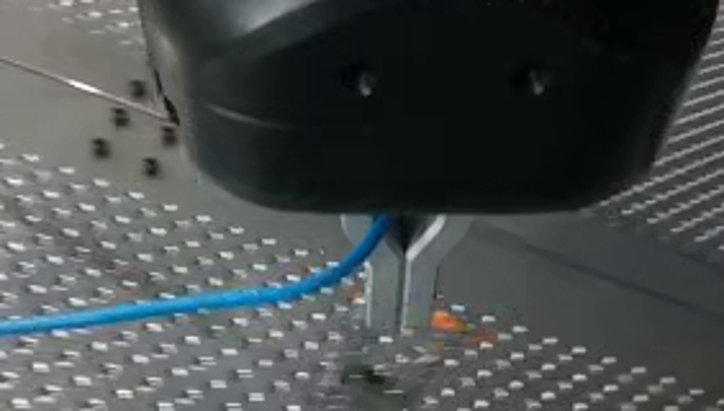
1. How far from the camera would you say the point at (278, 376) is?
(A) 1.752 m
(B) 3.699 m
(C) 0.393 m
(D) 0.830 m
C
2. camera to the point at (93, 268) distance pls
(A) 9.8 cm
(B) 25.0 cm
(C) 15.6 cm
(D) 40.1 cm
D
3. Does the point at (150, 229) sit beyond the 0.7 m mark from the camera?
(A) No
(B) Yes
A
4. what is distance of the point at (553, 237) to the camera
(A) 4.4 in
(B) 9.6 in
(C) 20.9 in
C
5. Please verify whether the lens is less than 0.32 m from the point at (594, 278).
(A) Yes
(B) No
B
